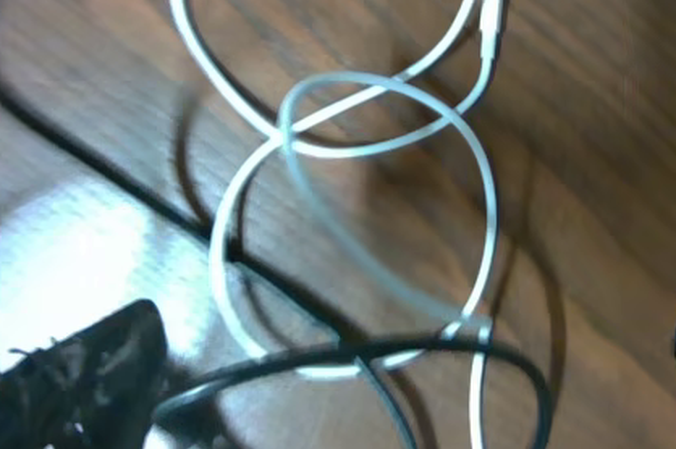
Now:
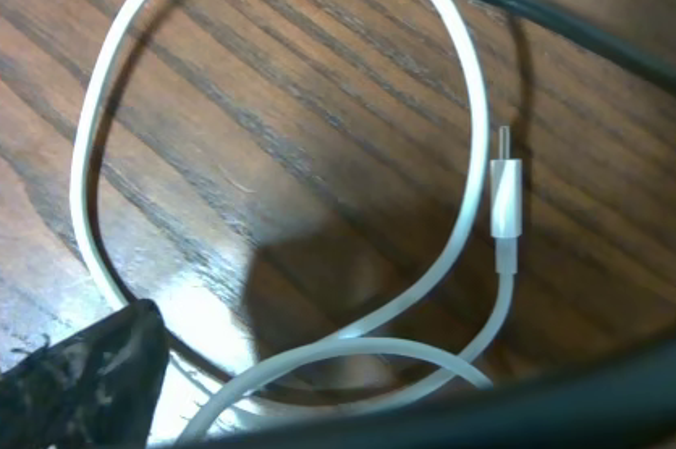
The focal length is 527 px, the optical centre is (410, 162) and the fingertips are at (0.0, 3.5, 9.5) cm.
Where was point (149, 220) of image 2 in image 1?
[232, 6]
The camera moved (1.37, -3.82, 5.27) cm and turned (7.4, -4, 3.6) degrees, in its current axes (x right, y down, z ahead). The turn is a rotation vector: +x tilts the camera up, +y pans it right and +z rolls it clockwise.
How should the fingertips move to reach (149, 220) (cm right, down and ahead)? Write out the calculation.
Same point in image 1: (232, 6)
Lens distortion: small
Corrected for the turn = (232, 6) rotated by (-7.4, 4, -3.6) degrees = (270, 90)
Parallax in y = 90 - 220 = -130 px
Pixels from centre = 90 - 162 = -72 px
Depth = (focal length * move down - pixels from centre * move ahead) / parallax = (527 * (-3.82) - (-72) * 5.27) / (-130) = (-2013.14 - (-379.44)) / (-130) = -1633.7 / (-130) = 12.6 cm
Right of the camera = (x - centre x) * depth / focal length = (149 - 410) * 12.6 / 527 = -6.2 cm
Down from the camera = (y - centre y) * depth / focal length = (220 - 162) * 12.6 / 527 = 1.4 cm
Offset = (right, down, depth) - fingertips = (-6.2, 1.4, 12.6) - (0.0, 3.5, 9.5) = (-6.2, -2.1, 3.1) cm
Would closing now pinch that exact spot? no
